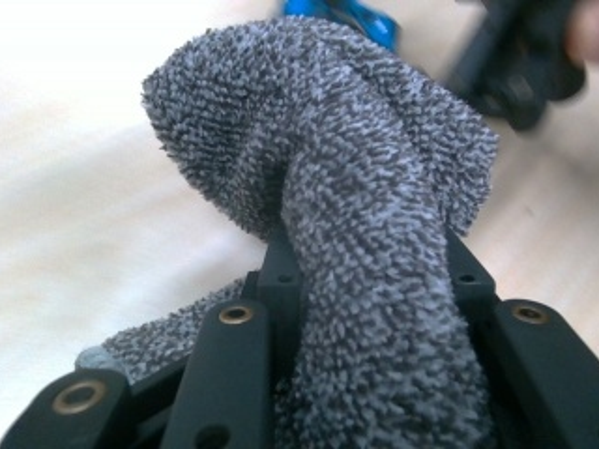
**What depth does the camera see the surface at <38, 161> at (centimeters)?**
17.5 cm

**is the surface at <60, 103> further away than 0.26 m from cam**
No

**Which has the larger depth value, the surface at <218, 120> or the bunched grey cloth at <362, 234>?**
The surface at <218, 120>

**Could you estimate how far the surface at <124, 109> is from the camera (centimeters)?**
19.5 cm

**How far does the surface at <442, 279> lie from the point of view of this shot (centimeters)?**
6.7 cm

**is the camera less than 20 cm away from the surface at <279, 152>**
Yes

